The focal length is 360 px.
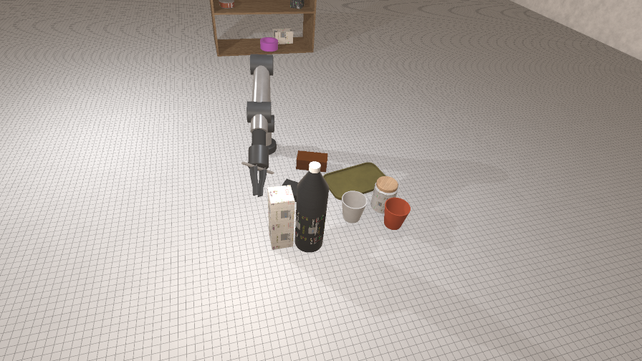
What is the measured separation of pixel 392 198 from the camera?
1197 millimetres

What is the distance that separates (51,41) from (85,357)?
2.040m

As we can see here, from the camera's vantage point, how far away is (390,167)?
1.450 meters

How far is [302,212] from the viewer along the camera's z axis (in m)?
1.001

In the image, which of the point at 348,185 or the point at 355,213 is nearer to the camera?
the point at 355,213

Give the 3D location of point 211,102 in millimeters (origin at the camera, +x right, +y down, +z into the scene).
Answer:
(-527, -372, 1725)

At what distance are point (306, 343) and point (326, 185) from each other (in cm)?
40.4

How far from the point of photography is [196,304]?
0.953m

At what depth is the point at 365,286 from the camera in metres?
1.031

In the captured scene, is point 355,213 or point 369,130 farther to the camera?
point 369,130

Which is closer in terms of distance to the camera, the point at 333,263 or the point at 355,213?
the point at 333,263

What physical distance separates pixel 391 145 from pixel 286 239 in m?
0.713

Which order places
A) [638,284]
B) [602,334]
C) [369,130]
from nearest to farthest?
[602,334] < [638,284] < [369,130]

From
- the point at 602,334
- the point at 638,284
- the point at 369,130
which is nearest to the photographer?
the point at 602,334

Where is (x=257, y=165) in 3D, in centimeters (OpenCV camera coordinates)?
(-19.0, -4.4, 108.1)

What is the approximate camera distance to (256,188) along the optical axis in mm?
1055

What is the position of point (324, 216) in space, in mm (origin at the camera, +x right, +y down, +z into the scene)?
(11, 104, 1037)

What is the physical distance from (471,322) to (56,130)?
5.510 feet

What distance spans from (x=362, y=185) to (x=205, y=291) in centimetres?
66.2

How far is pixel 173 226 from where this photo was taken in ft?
3.752

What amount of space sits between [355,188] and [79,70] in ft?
5.239

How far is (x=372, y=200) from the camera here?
1245 millimetres

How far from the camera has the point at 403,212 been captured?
47.54 inches
